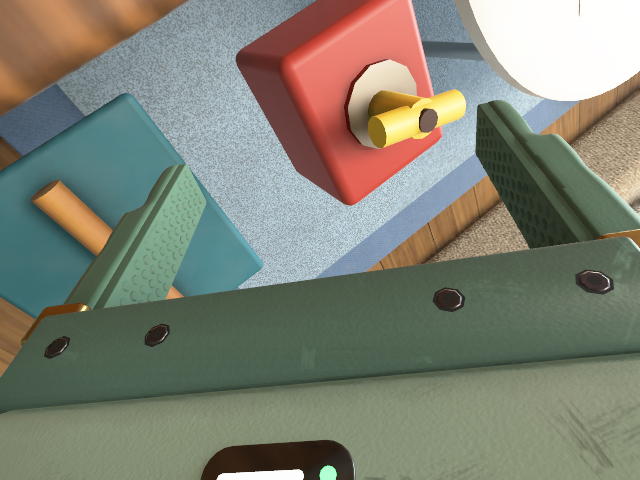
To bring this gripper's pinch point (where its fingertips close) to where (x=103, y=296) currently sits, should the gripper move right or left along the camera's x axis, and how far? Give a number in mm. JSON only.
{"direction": "left", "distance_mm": 60}

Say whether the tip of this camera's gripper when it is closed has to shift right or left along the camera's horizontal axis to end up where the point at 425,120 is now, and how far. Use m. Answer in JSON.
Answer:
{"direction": "right", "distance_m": 0.069}

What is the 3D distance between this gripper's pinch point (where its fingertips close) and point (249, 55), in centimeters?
21.3

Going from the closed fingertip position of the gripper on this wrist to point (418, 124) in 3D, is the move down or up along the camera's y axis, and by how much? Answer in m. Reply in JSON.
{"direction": "up", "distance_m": 0.047}

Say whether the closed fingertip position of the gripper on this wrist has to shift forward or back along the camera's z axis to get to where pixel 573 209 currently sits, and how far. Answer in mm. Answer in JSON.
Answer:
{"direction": "back", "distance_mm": 64}

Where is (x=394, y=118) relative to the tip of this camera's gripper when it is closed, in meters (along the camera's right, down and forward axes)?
(0.046, -0.049, 0.103)

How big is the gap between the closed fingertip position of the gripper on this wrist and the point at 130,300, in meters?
0.086

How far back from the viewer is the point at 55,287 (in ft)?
1.147

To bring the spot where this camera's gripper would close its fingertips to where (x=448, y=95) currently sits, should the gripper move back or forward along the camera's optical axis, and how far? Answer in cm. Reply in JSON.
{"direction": "forward", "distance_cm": 12.0}

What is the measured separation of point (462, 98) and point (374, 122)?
69 mm

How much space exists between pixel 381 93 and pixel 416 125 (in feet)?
0.165

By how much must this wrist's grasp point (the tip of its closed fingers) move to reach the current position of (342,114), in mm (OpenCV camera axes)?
(14, -65, 146)

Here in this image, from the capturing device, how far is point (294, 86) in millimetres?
269

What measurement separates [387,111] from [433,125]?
0.116 ft

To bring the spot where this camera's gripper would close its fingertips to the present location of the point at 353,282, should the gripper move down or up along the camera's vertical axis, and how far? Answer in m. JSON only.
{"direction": "down", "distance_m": 0.040}

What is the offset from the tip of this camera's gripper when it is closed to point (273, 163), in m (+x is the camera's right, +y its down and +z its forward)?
(-0.149, -0.207, 1.039)

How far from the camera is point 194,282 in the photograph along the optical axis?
415mm

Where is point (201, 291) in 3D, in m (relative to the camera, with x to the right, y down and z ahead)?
(-0.132, 0.058, 0.424)

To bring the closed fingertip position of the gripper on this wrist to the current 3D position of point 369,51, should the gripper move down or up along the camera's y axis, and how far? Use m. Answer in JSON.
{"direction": "up", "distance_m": 0.108}

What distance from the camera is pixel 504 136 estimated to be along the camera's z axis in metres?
0.114
